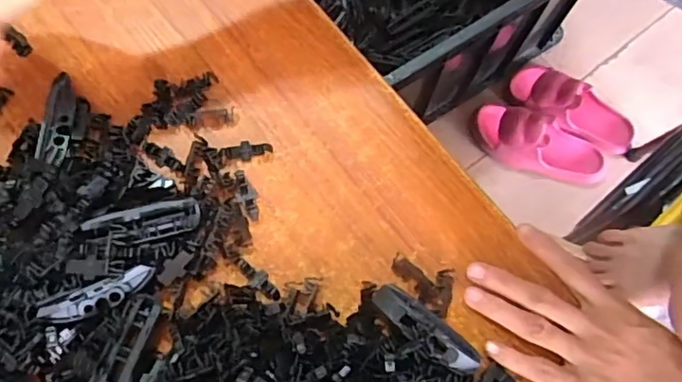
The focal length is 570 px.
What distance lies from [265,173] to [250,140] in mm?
27

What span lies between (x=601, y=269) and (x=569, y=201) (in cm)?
45.7

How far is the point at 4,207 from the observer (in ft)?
1.15

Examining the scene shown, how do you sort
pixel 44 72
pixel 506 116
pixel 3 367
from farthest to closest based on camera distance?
1. pixel 506 116
2. pixel 44 72
3. pixel 3 367

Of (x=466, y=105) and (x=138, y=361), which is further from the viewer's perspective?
(x=466, y=105)

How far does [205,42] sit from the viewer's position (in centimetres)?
41.7

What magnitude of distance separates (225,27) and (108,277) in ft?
0.64

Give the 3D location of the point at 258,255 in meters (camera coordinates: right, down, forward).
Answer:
(-0.055, 0.043, 0.378)

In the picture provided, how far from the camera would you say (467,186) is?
15.48 inches

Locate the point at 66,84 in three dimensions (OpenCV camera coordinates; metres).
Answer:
(-0.188, -0.073, 0.393)

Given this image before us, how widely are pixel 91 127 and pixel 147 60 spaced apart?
0.06 metres

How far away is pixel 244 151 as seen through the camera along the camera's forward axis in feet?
1.29

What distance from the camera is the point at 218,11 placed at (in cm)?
42.8

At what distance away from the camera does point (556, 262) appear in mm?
368

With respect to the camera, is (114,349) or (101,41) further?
(101,41)

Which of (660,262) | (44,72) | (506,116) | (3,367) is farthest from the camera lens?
(506,116)

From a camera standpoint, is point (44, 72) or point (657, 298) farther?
point (657, 298)

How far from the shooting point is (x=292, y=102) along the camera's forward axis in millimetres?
408

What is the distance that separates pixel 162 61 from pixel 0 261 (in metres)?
0.17

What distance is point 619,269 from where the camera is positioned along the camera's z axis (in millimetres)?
573

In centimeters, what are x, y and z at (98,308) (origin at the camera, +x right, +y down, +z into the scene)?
(-14.7, 7.2, 34.9)

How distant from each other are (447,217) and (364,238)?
0.06 meters

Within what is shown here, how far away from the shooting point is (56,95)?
387 millimetres
